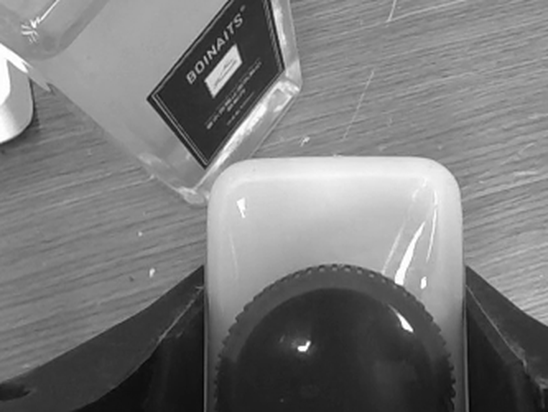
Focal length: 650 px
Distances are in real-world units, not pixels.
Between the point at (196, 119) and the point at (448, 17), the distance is 5.7 in.
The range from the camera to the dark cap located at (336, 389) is 3.8 in.
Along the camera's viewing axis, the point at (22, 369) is 11.0 in out.
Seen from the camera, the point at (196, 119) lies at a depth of 8.2 in.
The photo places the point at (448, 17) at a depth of 11.5 in.
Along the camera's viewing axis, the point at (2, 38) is 5.3 in out.
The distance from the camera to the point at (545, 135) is 10.8 in.
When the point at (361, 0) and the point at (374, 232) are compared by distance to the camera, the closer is the point at (374, 232).
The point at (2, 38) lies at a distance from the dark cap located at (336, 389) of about 3.7 in.
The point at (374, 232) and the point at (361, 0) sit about 8.2 in from each other.
